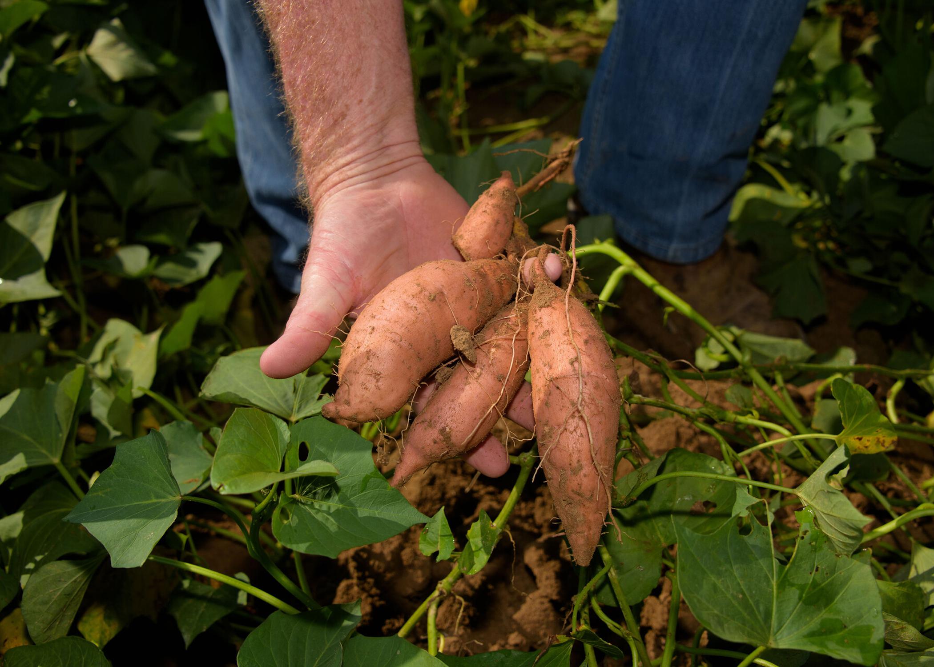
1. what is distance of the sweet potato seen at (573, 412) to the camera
18.2 in
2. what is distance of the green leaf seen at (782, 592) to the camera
15.5 in
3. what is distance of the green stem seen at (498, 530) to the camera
17.6 in
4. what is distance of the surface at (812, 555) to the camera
15.6 in
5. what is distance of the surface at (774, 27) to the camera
24.6 in
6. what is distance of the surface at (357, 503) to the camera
16.4 in
